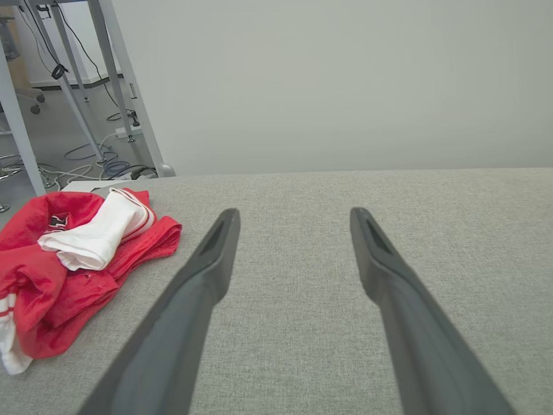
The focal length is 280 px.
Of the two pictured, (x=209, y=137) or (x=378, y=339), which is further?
(x=209, y=137)

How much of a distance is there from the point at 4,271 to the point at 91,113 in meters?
2.225

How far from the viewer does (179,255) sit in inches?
12.48

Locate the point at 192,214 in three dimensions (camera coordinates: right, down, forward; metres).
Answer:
(-0.112, 0.008, 0.379)

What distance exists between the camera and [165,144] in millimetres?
727

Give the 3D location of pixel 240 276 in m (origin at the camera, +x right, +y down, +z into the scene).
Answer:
(-0.036, 0.070, 0.287)

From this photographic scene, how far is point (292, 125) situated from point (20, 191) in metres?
1.249

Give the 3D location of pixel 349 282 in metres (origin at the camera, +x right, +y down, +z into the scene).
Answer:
(0.070, 0.072, 0.270)

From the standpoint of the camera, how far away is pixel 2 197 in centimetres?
114.1

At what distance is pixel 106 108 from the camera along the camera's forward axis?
2.039 metres

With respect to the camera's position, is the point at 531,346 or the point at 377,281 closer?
the point at 377,281

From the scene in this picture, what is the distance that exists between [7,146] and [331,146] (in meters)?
1.924

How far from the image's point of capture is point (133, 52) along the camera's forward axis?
0.592 meters

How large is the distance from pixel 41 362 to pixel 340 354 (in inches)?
9.82

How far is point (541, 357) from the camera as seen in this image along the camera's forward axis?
0.203 m

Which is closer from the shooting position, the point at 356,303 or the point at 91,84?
the point at 356,303

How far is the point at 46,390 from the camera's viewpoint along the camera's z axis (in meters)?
0.218

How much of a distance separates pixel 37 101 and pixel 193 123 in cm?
238.4

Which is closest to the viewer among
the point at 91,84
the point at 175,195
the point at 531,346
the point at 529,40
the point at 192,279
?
the point at 192,279

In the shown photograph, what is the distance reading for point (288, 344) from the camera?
0.231m

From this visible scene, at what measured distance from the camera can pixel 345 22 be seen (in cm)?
50.5

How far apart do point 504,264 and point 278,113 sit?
505 mm

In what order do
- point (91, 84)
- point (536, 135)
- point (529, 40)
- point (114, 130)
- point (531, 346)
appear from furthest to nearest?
point (91, 84)
point (114, 130)
point (536, 135)
point (529, 40)
point (531, 346)
